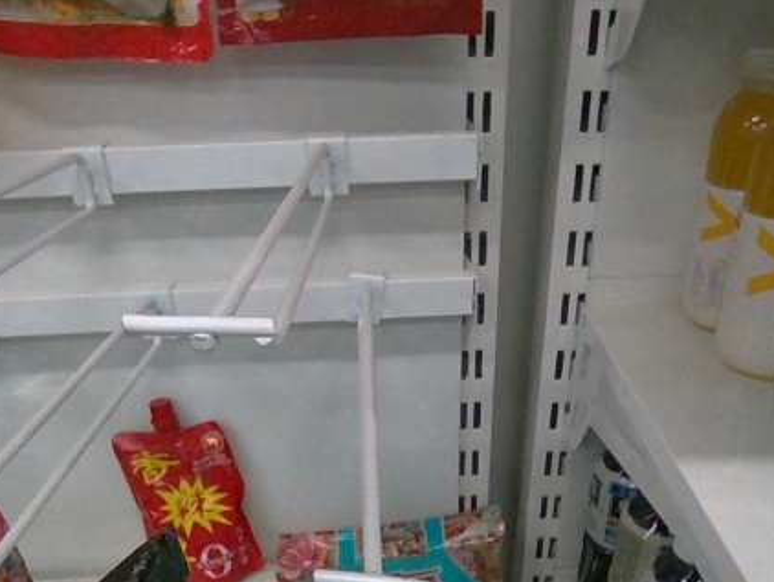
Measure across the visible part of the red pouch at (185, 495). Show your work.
Real size ≈ 8.9 cm
Endpoints: (142, 513), (241, 474)
Size in the image = √((241 - 142)² + (513 - 474)²) = 106 px
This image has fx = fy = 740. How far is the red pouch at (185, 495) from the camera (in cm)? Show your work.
Distance from the camera = focal length × real size / size in the image = 740 × 8.9 / 106 = 62.1 cm
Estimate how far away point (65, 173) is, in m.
0.456
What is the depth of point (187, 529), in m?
0.611
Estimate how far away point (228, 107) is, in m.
0.467
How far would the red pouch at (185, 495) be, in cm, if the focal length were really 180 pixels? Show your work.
Distance from the camera = focal length × real size / size in the image = 180 × 8.9 / 106 = 15.1 cm
